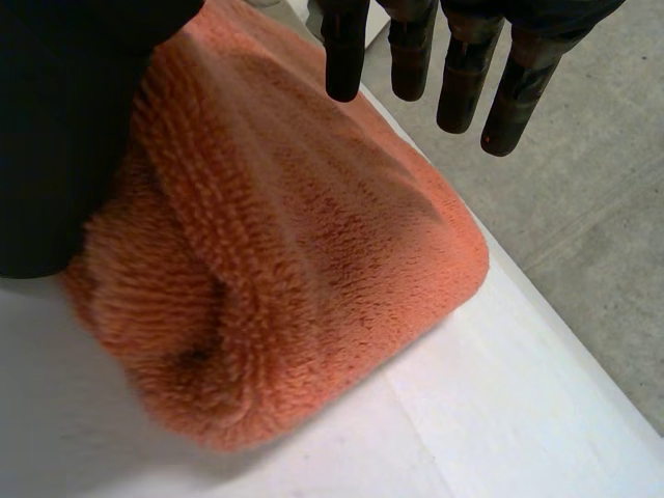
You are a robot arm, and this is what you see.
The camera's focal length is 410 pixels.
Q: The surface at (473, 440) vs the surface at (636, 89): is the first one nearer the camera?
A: Yep.
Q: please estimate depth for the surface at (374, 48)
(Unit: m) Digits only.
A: 0.882
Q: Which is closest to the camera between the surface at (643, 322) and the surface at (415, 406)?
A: surface at (415, 406)
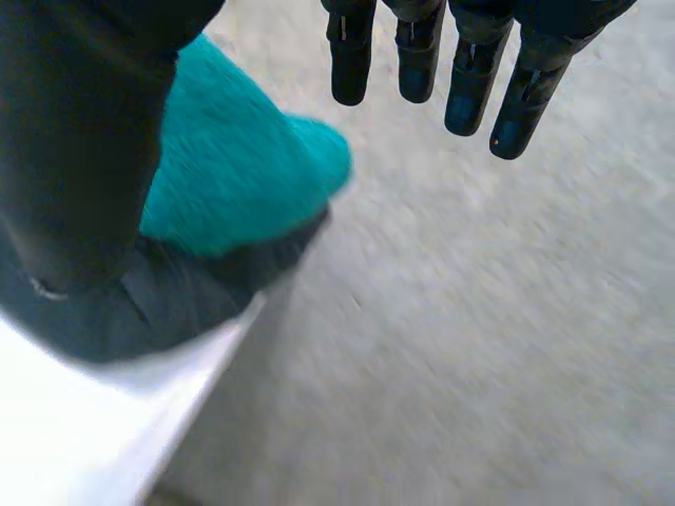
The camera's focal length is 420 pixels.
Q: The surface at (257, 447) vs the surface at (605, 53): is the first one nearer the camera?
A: Nope.
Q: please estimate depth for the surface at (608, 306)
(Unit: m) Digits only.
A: 0.615
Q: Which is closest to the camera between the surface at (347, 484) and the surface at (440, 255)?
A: surface at (440, 255)
